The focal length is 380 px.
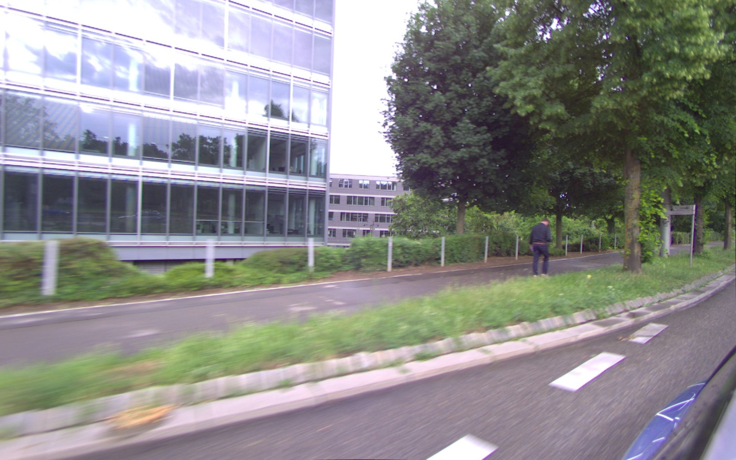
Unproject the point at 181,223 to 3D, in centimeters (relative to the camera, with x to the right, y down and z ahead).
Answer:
(-1064, -11, 2234)

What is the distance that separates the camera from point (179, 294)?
722 cm

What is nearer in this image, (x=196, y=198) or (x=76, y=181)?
(x=76, y=181)

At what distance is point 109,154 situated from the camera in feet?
66.9

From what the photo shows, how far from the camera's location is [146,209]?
21.4 meters

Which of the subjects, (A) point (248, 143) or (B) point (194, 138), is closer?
(B) point (194, 138)

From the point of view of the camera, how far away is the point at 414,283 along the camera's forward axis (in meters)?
9.18

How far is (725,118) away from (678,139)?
1.09m

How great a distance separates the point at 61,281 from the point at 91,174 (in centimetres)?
1710

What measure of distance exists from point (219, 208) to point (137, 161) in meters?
4.99

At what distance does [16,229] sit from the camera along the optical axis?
18.7 metres

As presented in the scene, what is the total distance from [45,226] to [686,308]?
25453 millimetres

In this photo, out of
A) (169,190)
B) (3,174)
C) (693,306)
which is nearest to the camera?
(693,306)

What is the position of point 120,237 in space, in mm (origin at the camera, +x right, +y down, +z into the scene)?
(-13352, 608, 20953)

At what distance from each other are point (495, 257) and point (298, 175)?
14815 millimetres

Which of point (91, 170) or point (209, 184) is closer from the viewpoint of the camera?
point (91, 170)

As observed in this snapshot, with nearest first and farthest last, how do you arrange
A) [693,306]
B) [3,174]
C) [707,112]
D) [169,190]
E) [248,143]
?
[693,306] → [707,112] → [3,174] → [169,190] → [248,143]

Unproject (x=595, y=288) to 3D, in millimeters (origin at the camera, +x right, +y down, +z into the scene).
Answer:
(4718, 1226, 7742)

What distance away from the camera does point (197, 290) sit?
296 inches

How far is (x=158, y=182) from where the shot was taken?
21.8 meters

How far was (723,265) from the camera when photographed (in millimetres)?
14102

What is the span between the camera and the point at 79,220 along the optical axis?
2010cm

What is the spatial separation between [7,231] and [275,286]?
60.5ft
